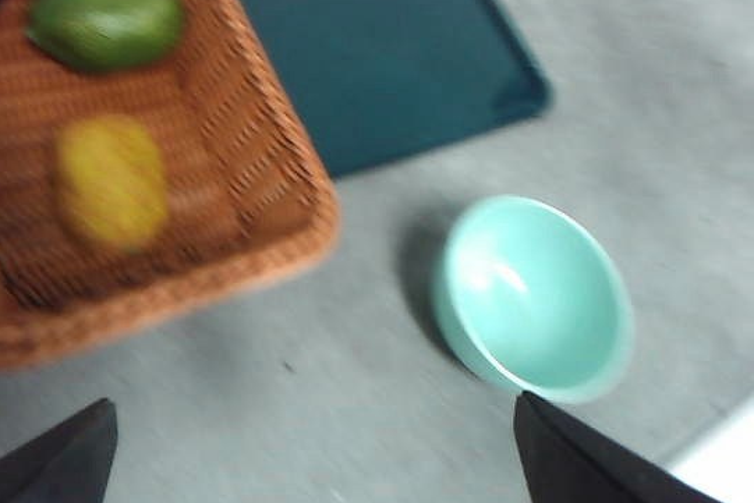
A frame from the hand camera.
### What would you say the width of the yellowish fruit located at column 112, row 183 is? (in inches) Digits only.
2

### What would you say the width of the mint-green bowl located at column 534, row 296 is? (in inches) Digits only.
5

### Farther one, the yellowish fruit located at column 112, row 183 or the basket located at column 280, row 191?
basket

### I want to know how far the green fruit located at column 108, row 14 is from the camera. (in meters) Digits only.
0.33

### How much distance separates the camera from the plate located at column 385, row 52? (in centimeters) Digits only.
47

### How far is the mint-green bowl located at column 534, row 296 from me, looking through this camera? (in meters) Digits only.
0.43

